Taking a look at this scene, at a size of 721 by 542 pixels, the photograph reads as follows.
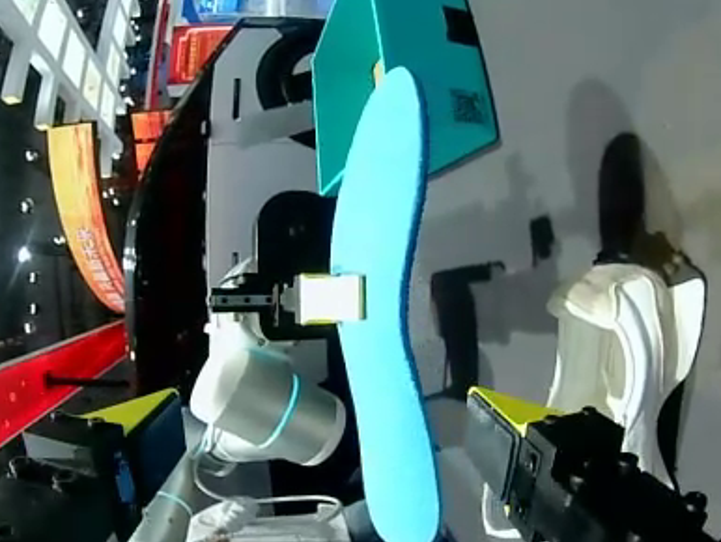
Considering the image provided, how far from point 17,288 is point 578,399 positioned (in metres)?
7.56

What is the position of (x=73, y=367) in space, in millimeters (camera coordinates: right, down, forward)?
(-5432, 1931, 5996)

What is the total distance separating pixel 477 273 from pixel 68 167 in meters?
7.76

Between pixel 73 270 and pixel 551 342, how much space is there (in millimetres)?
8356

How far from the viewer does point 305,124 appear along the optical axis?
86.7 centimetres

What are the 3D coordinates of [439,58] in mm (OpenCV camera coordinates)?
(97, -244, 408)

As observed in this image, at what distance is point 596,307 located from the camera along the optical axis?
201 millimetres

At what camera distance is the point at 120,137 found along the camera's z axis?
6421 millimetres

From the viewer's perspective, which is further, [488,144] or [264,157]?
[264,157]

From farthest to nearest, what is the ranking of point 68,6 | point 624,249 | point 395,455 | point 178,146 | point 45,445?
point 68,6
point 178,146
point 624,249
point 395,455
point 45,445

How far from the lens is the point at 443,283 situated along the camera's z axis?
0.60 metres

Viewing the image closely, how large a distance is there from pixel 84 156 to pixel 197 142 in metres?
5.21

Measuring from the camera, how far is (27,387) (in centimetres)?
468.3

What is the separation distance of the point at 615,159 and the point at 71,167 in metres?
7.90

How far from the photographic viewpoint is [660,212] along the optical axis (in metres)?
0.24

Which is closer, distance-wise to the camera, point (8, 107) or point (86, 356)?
point (8, 107)

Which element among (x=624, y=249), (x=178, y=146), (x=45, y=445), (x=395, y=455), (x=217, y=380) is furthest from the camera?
(x=178, y=146)

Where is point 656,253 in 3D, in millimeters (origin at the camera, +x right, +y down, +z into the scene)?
(233, -11, 247)

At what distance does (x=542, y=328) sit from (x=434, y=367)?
27.6 cm

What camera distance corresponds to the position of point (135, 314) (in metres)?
2.43

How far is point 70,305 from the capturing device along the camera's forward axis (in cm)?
628.9

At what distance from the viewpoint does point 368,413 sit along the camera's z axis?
0.636ft

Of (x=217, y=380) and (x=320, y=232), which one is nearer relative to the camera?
(x=320, y=232)
